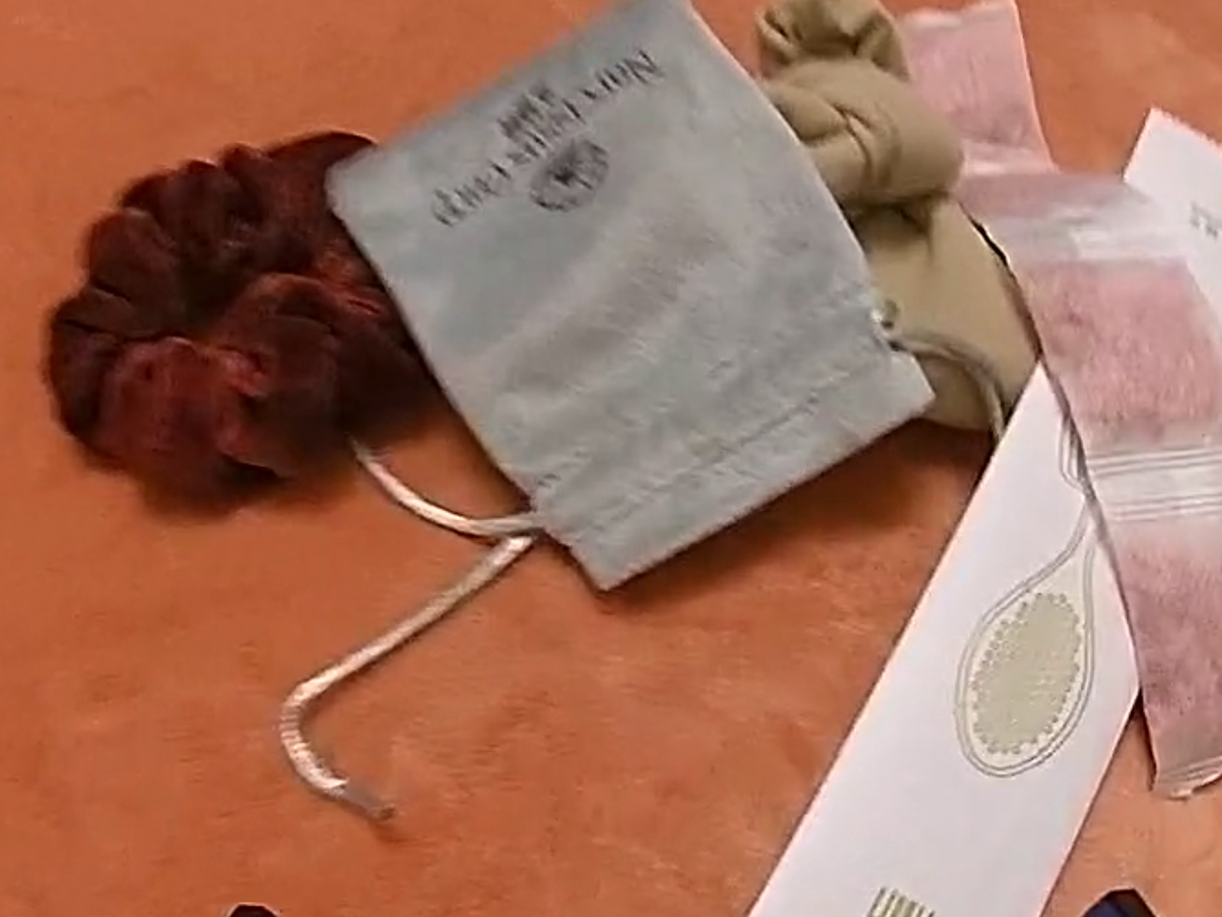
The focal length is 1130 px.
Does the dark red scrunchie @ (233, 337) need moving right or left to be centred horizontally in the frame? right
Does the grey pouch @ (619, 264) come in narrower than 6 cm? no
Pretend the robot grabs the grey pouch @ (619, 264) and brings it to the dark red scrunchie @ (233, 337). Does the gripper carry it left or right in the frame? left
